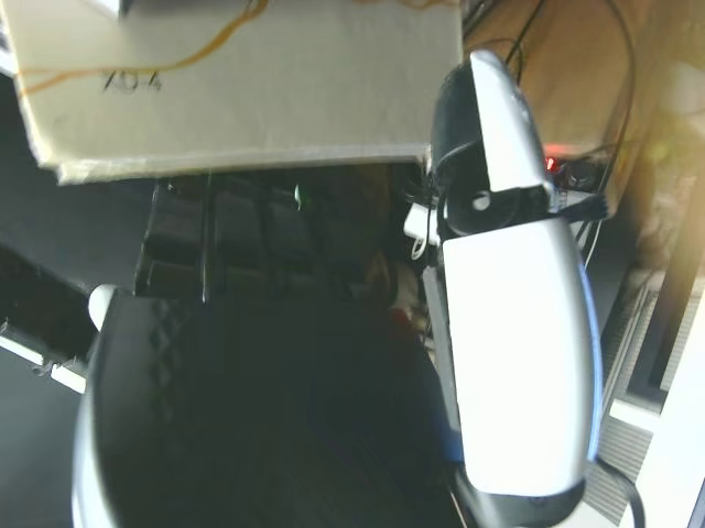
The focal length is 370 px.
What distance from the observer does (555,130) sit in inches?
19.46
